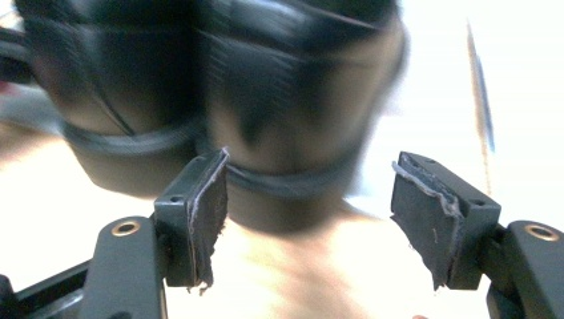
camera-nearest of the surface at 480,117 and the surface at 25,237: The surface at 25,237
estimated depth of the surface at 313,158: 0.128 m
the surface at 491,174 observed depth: 0.175 m
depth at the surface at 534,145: 0.188 m
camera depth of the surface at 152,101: 0.139 m
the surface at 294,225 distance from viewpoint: 0.146 m
